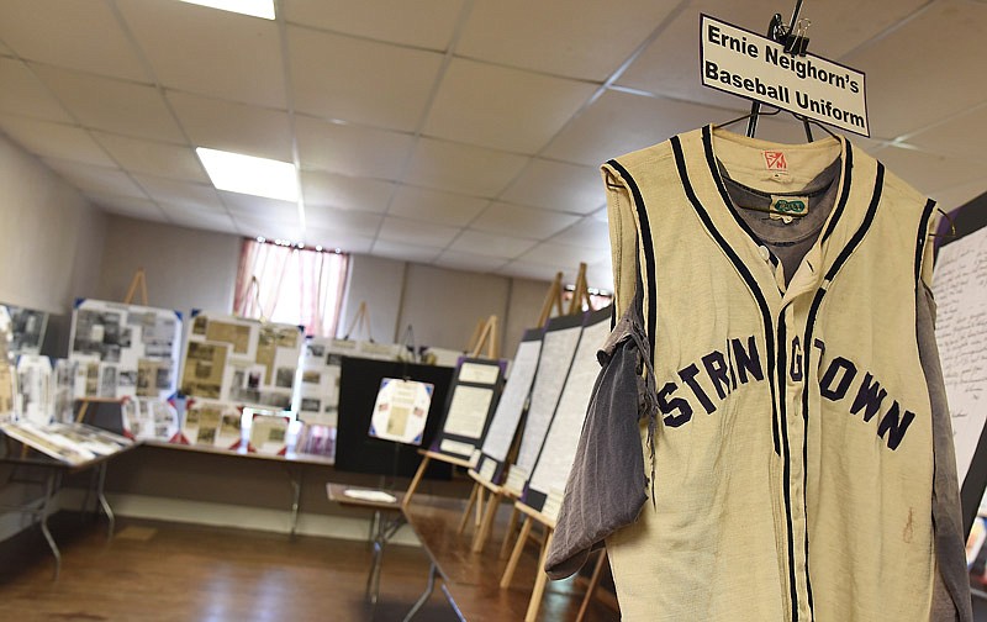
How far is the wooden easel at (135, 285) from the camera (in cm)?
646.9
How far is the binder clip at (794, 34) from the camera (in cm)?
132.1
